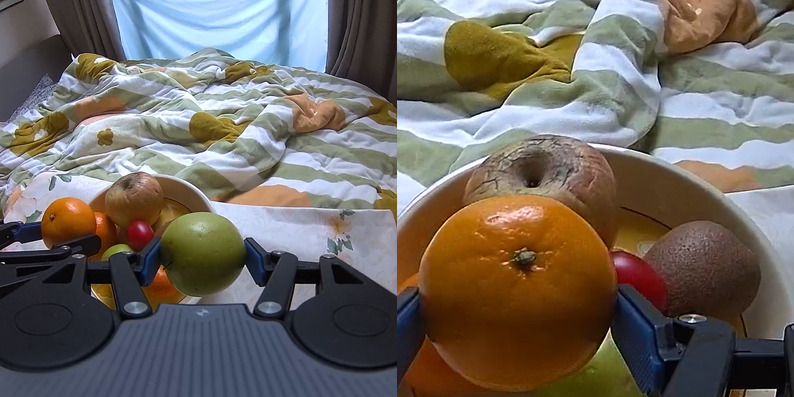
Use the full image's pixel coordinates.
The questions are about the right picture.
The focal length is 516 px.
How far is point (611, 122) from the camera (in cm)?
51.7
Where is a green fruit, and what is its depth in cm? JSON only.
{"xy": [592, 395], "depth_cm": 17.2}
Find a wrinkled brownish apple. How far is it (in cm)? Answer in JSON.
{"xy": [541, 175], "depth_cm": 22.0}
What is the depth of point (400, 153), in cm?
55.6
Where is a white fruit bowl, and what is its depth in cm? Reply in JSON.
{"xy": [775, 272], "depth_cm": 22.1}
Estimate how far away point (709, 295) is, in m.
0.207
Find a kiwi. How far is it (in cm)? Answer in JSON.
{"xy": [703, 268], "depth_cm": 21.1}
